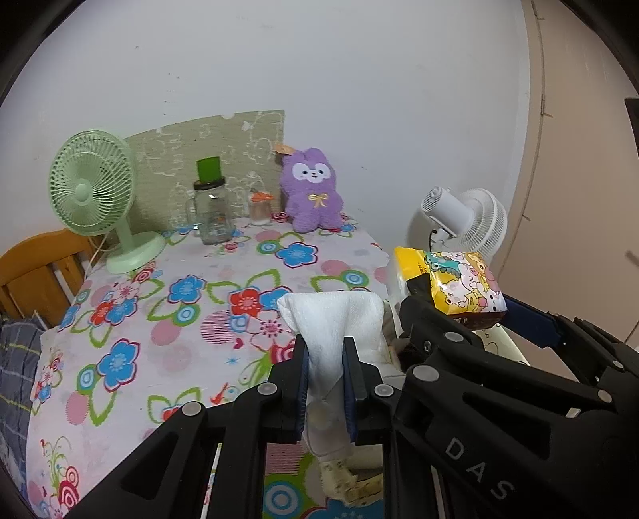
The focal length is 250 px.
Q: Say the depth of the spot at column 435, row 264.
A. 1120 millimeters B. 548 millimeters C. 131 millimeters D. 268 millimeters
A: C
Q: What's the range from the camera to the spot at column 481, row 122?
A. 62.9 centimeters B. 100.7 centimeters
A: A
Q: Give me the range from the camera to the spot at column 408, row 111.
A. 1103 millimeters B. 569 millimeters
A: B
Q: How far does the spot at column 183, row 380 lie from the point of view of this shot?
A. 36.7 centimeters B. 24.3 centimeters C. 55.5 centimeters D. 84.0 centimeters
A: B
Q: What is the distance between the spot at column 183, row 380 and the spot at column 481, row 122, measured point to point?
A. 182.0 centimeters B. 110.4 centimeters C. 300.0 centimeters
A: B
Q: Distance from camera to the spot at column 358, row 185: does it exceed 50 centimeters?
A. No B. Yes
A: B
